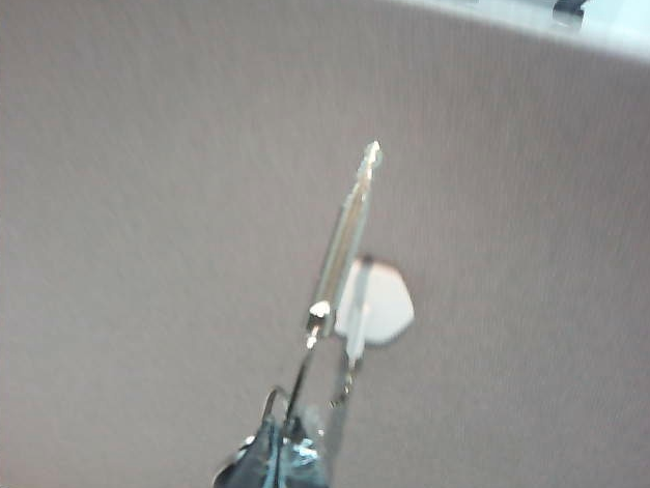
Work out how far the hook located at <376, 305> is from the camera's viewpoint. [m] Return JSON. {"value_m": 0.154}
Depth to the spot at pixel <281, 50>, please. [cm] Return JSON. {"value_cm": 12.6}
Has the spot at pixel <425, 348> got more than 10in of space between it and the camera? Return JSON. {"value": false}
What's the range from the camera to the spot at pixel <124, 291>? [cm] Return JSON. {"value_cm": 18.2}
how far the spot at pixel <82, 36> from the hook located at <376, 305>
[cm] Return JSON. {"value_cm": 12.0}
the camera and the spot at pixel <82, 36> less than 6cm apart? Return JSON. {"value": false}
